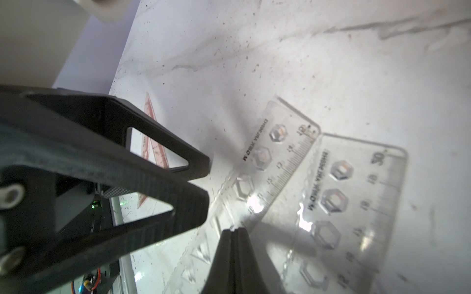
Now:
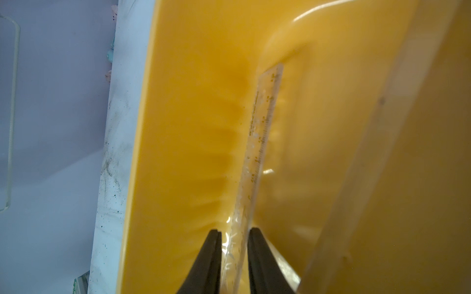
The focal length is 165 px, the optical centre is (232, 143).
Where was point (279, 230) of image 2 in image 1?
out of view
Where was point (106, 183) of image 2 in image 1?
out of view
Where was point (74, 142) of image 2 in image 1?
out of view
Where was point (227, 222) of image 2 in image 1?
out of view
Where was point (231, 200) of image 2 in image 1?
out of view
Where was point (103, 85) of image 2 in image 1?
out of view
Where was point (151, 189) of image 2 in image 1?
out of view
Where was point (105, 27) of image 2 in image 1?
out of view
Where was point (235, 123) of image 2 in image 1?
out of view
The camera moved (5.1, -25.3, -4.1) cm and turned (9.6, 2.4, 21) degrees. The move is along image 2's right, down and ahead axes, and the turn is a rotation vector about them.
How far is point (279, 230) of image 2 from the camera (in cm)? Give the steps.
In image 1: out of view, so can't triangulate
Depth by eye ≈ 9.8 cm
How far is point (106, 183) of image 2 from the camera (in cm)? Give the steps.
In image 1: out of view, so can't triangulate
Depth by eye ≈ 32.2 cm
